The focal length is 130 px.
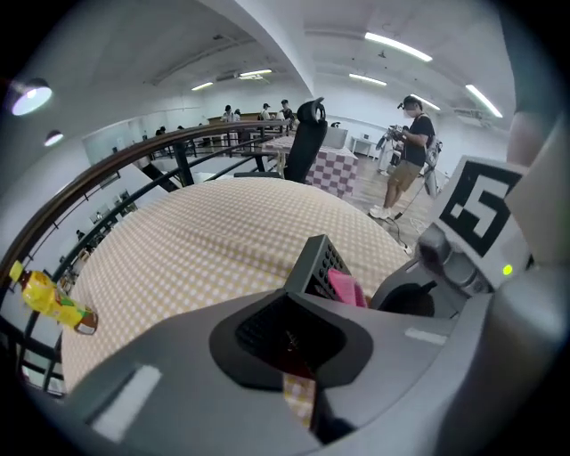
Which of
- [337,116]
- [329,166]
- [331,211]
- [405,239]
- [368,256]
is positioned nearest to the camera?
[368,256]

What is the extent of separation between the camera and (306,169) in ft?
3.063

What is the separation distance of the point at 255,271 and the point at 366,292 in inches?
9.69

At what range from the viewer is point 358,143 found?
17.382ft

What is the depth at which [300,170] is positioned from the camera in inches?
38.29

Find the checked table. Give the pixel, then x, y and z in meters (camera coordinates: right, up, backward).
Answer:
[196,240], at (-0.241, -0.043, -0.324)

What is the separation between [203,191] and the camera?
514 mm

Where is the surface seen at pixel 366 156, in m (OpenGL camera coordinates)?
(3.916, 3.324, -5.479)

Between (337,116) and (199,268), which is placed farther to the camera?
(337,116)

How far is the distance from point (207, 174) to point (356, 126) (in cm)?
665.7

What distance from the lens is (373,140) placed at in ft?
16.472

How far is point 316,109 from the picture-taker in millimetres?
746

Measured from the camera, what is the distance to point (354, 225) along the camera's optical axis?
40.4 cm

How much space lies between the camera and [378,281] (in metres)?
0.261

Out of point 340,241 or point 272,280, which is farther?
point 340,241

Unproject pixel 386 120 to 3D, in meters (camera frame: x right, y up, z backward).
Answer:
(4.655, 4.834, -4.356)

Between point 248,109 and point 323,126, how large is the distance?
7551mm

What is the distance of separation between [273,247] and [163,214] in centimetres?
45.0
